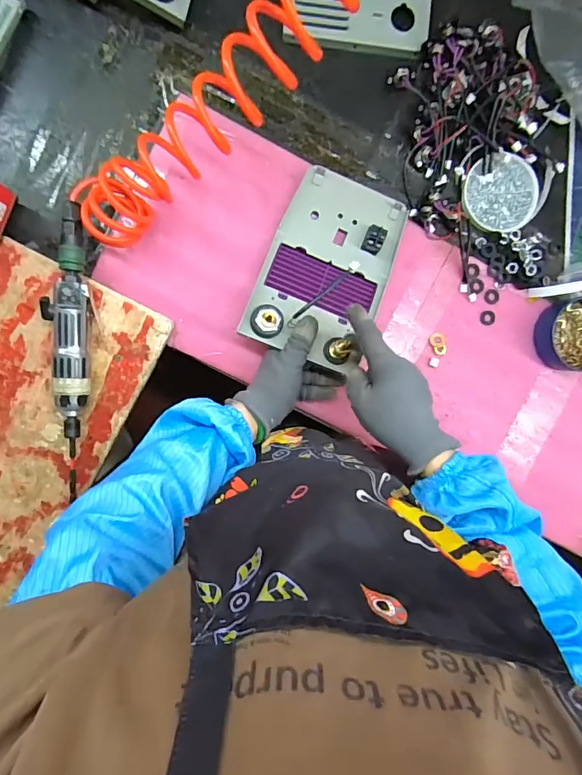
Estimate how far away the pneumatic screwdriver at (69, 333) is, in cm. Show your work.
Edges: (71, 200), (69, 501)
True size across the view: about 35.3 cm
Size in pixels = sqrt((71 - 69)^2 + (501 - 200)^2) = 301 px
Focal length: about 430 px
Distance from the camera = focal length * true size / size in pixels = 430 * 35.3 / 301 = 50.4 cm
